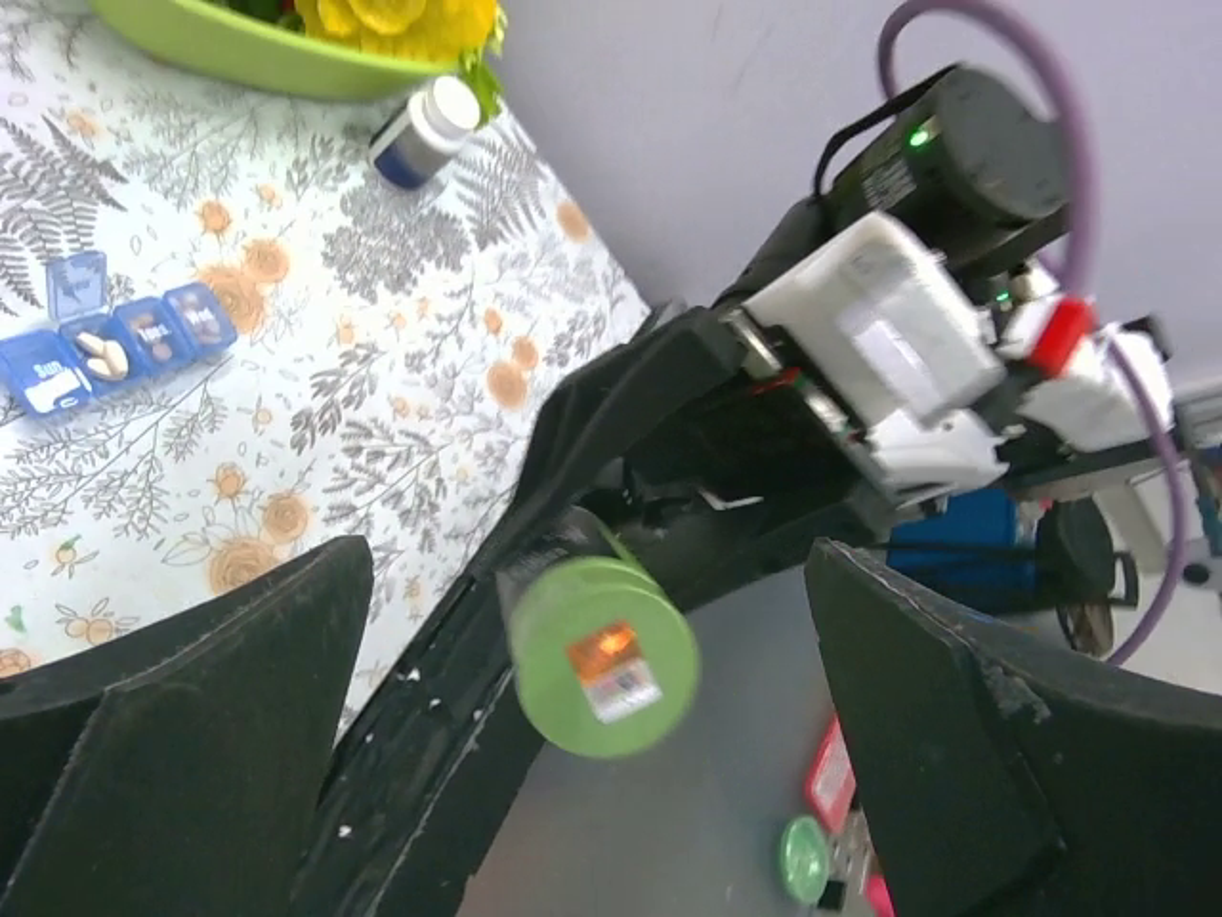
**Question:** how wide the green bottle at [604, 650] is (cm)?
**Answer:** approximately 4.9 cm

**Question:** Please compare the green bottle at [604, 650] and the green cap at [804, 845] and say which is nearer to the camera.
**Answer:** the green bottle

